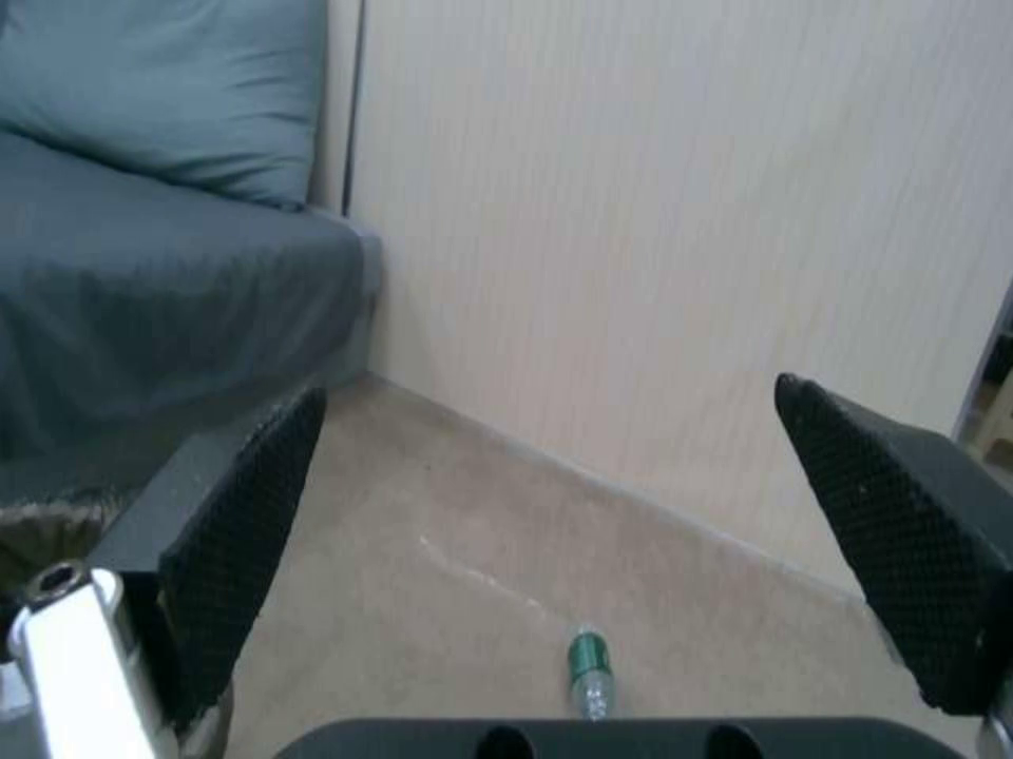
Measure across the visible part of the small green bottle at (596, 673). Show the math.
True size ≈ 5.3 cm
Edge pixels: (569, 676), (612, 672)
Size in the image = √((612 - 569)² + (676 - 672)²) = 43 px
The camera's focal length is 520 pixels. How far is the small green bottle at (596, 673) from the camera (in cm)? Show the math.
Distance = focal length × true size / size in the image = 520 × 5.3 / 43 = 64.1 cm
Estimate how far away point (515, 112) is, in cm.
107.9
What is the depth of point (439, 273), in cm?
123.3
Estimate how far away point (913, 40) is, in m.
0.81
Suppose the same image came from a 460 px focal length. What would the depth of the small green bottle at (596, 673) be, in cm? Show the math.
Distance = focal length × true size / size in the image = 460 × 5.3 / 43 = 56.7 cm
